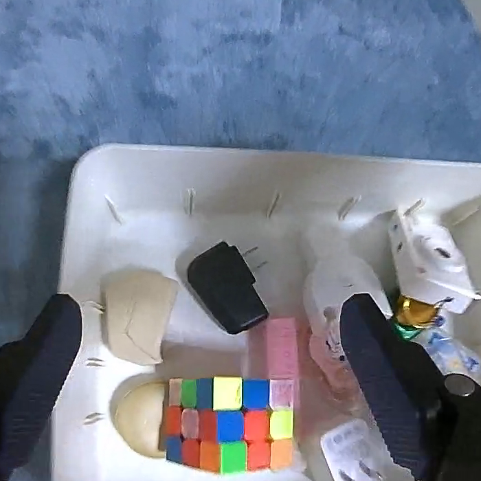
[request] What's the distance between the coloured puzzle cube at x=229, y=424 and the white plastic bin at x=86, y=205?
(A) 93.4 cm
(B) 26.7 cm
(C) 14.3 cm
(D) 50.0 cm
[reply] (C) 14.3 cm
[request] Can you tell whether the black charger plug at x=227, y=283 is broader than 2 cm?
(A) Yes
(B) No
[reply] (A) Yes
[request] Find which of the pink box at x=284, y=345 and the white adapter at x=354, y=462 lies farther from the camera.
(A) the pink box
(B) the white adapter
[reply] (A) the pink box
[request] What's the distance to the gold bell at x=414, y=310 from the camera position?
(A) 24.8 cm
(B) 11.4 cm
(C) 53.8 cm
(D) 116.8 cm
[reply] (A) 24.8 cm
